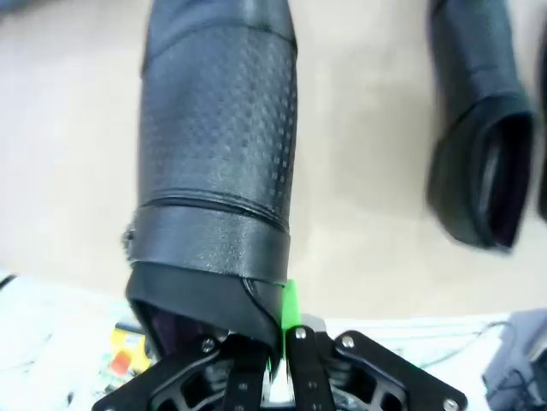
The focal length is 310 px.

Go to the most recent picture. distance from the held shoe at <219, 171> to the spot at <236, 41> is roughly 0.057 m
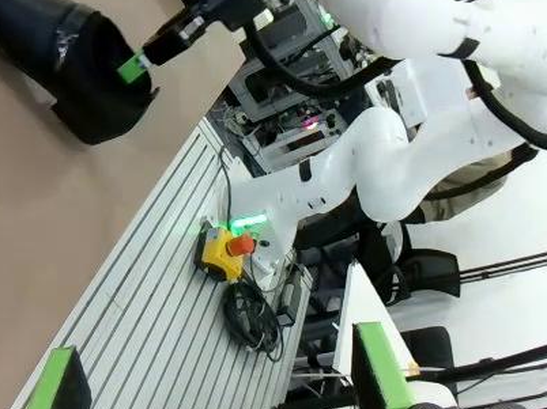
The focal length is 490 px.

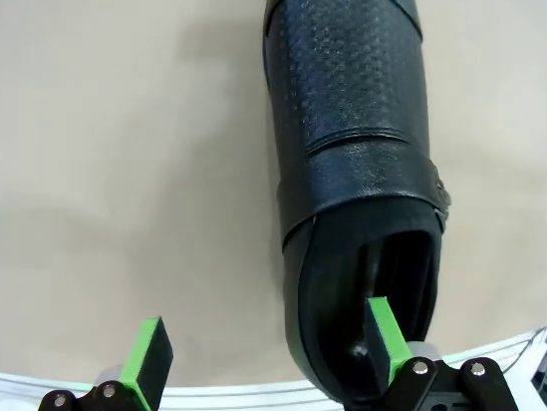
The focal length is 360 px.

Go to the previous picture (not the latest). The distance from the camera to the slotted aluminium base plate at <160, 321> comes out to 0.788 m.
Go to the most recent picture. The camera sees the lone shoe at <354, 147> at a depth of 0.137 m.
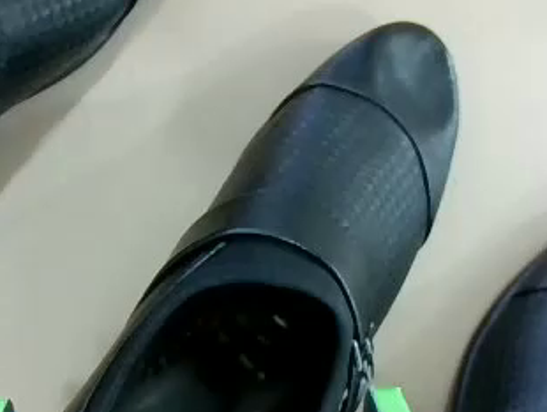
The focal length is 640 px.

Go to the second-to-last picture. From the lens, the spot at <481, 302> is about 0.276 m away.
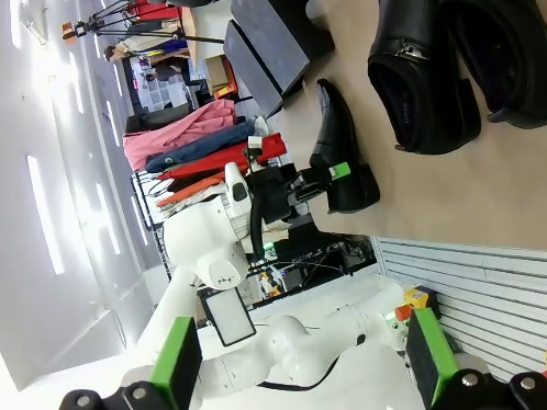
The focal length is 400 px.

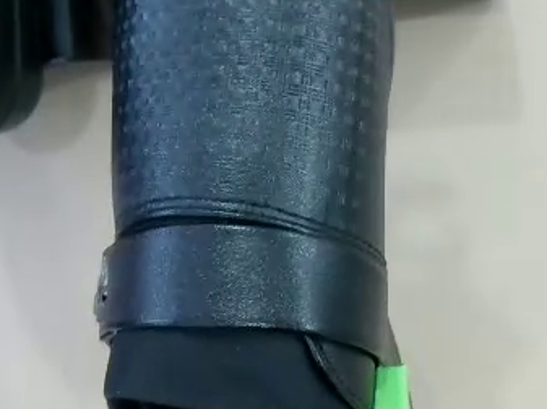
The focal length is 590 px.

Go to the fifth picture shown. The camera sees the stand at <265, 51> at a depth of 0.845 m.
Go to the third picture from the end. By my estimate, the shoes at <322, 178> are 0.222 m from the camera.
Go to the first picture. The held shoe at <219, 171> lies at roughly 0.109 m from the camera.
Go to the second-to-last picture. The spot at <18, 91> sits 3.300 m from the camera.
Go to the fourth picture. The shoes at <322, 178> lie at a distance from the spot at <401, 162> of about 0.046 m.
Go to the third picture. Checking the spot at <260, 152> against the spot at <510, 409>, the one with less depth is the spot at <510, 409>.
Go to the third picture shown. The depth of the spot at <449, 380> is 0.089 m.
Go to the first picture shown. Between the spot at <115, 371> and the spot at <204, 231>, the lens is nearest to the spot at <204, 231>.
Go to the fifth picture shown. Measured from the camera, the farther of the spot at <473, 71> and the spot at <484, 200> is the spot at <484, 200>.
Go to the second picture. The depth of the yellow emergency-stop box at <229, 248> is 0.907 m.
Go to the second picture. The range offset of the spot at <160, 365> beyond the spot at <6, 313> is 0.351 m.
